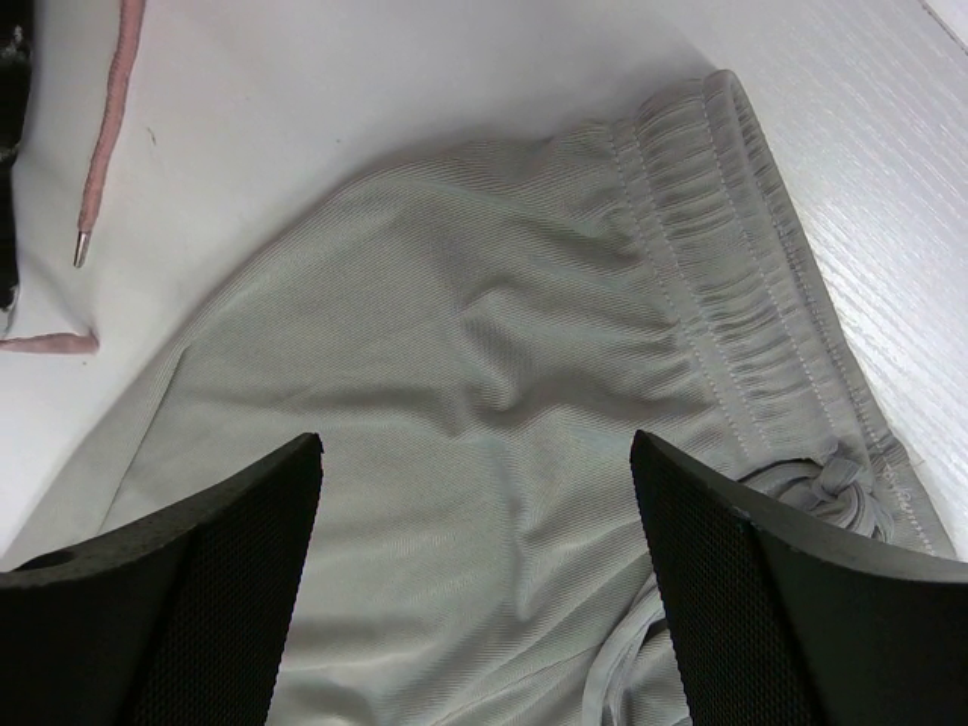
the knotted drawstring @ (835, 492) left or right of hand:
right
